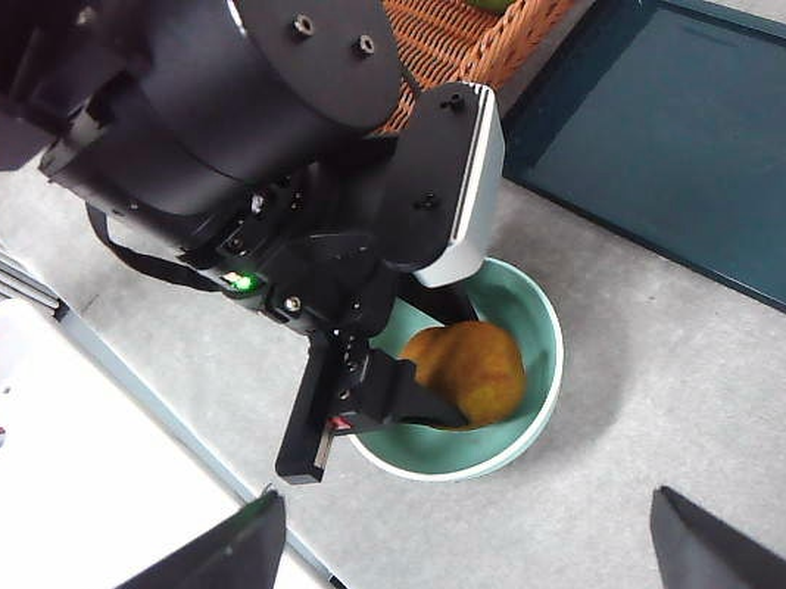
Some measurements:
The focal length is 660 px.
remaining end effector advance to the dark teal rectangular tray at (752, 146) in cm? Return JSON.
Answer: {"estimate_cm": 29.2}
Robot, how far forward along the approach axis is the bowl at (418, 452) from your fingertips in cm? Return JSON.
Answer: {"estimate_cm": 19.8}
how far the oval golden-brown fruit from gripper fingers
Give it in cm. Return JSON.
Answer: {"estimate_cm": 19.8}
